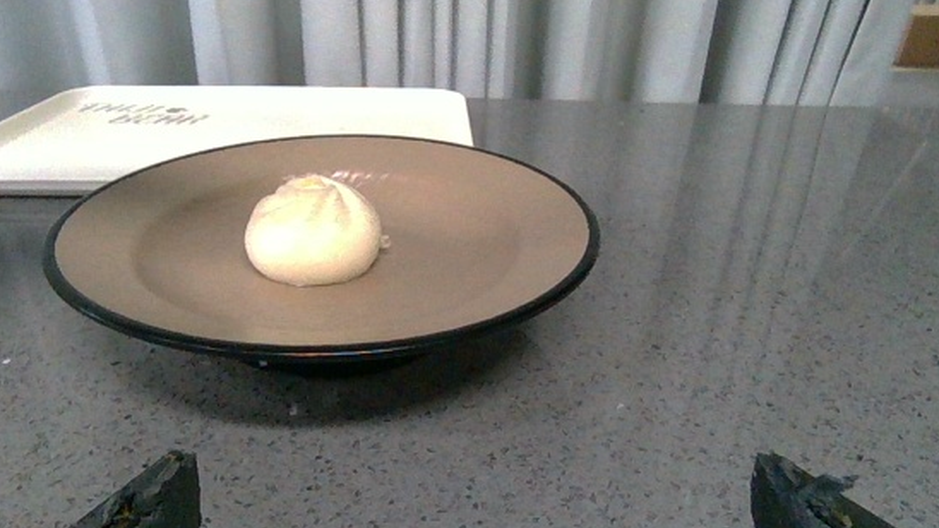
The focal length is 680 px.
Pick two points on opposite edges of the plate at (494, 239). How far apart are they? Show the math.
Real span ~ 20.6 cm
Edge pixels: (45, 261), (598, 239)
Apparent span = sqrt((598 - 45)**2 + (261 - 239)**2) = 553 px
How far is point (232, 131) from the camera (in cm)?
56.1
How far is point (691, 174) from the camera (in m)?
0.487
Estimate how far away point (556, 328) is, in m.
0.296
